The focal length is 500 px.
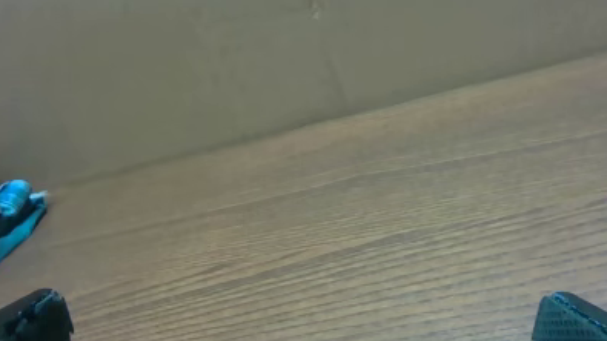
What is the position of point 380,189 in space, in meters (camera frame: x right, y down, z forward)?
(0.073, 0.018, 0.480)

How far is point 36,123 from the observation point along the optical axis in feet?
2.339

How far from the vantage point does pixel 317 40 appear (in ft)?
1.998

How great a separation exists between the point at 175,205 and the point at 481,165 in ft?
1.131

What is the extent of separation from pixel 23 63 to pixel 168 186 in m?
0.264

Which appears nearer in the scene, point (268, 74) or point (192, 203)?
point (192, 203)

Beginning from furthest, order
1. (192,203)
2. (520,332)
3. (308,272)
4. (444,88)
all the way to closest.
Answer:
(444,88) > (192,203) > (308,272) > (520,332)

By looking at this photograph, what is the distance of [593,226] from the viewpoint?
353 millimetres

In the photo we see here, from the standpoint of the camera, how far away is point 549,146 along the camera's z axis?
45.0 centimetres

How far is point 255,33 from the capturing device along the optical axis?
609 millimetres

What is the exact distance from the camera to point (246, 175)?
60.1 centimetres

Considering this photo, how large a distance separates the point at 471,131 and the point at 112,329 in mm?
388

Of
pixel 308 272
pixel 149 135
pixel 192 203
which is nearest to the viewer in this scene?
pixel 308 272

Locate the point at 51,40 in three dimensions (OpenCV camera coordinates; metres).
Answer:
(-0.331, -0.170, 0.639)

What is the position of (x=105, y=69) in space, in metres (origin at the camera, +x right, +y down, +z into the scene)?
(-0.265, -0.135, 0.655)

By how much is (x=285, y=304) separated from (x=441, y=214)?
148 millimetres

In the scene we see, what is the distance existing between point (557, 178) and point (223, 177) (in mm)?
370

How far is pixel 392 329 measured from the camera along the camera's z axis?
1.099ft

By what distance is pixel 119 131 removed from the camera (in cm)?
70.6

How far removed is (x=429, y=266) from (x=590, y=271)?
104 mm

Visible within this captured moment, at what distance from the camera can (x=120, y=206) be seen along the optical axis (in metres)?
0.640

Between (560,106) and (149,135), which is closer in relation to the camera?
(560,106)

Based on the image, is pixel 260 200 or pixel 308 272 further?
pixel 260 200
